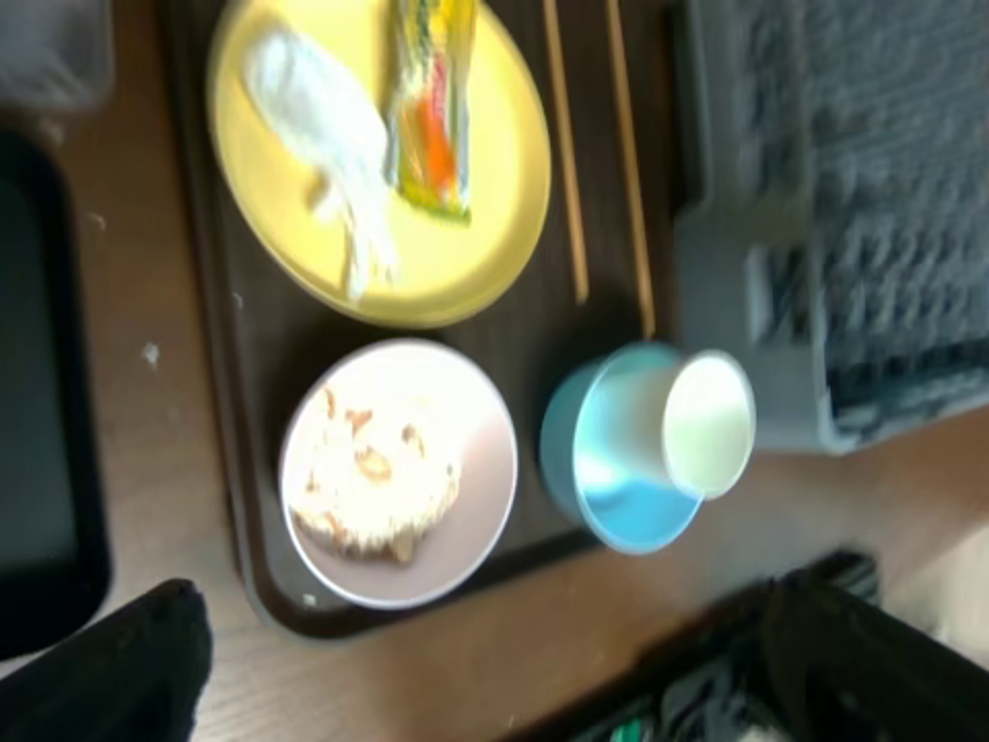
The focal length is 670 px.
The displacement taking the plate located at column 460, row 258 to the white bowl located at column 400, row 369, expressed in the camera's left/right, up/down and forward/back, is 3 centimetres to the left, 6 centimetres down and 5 centimetres back.
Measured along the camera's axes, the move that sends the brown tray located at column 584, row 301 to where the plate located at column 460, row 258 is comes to 8 centimetres to the left, 2 centimetres up and 5 centimetres back.
